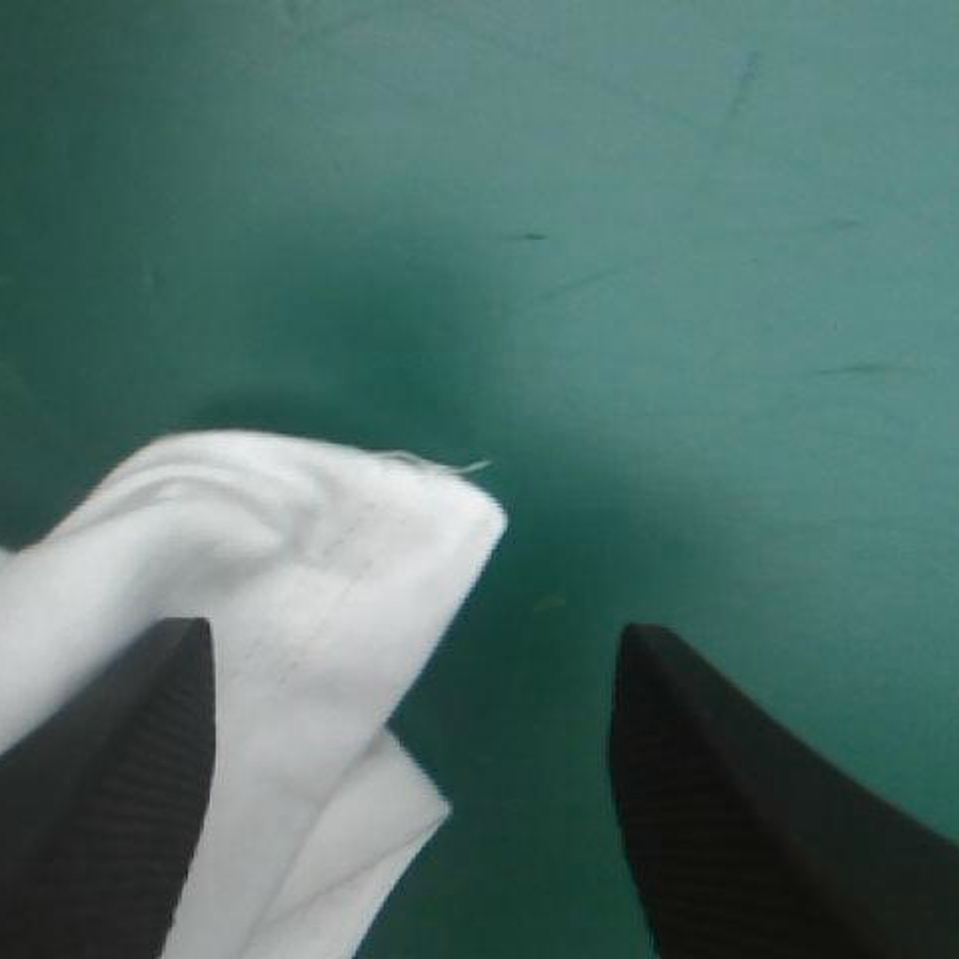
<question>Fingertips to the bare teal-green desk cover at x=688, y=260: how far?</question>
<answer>7.2 cm</answer>
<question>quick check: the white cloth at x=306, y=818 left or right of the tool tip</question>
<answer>left</answer>
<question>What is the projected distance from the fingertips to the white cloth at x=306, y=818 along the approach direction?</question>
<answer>0.6 cm</answer>
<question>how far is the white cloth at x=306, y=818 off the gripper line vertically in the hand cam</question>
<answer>down: 2.5 cm</answer>
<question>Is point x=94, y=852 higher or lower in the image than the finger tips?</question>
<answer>lower</answer>
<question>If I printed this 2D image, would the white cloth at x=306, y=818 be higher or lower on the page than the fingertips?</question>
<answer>lower</answer>
